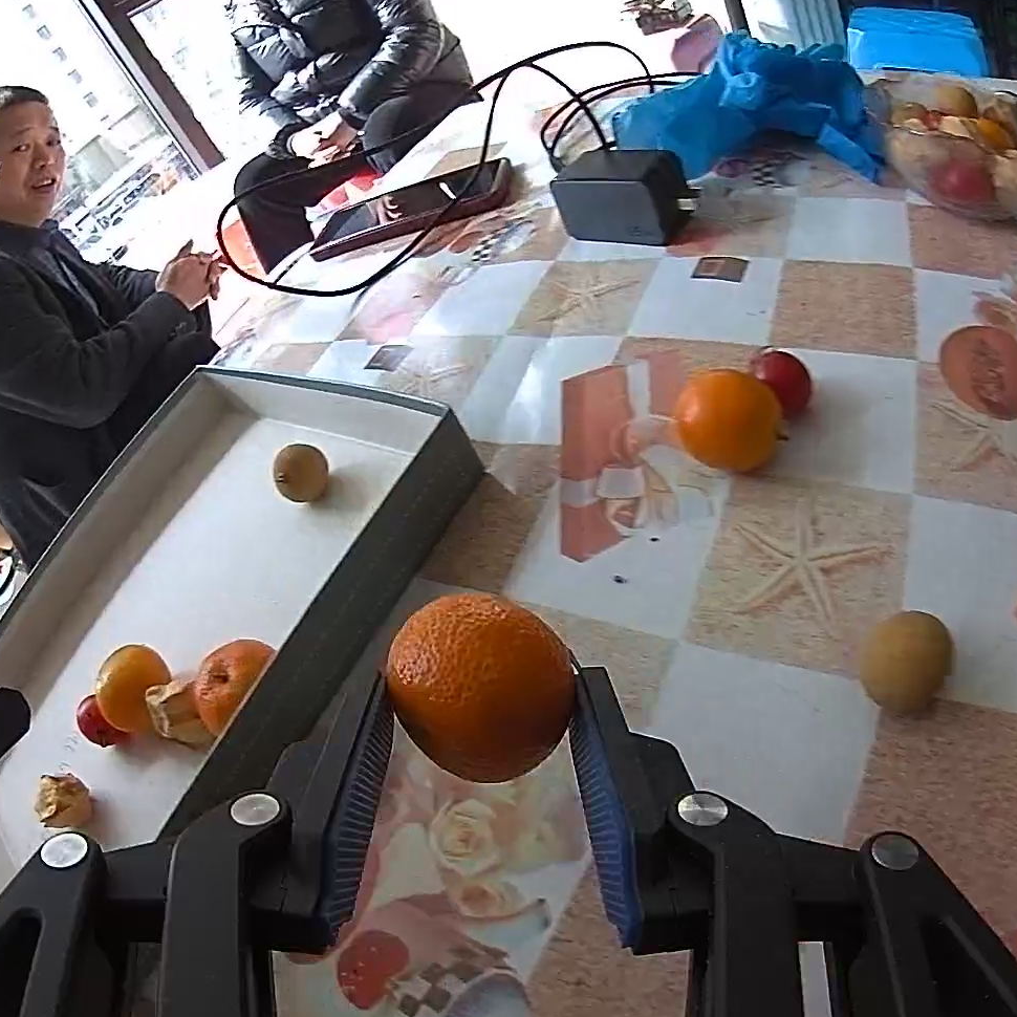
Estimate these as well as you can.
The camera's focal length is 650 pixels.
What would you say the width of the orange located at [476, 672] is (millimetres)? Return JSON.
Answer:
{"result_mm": 34}
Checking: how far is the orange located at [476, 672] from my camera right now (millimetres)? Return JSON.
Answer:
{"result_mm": 105}
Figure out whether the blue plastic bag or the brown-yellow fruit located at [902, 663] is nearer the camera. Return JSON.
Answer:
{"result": "brown-yellow fruit"}
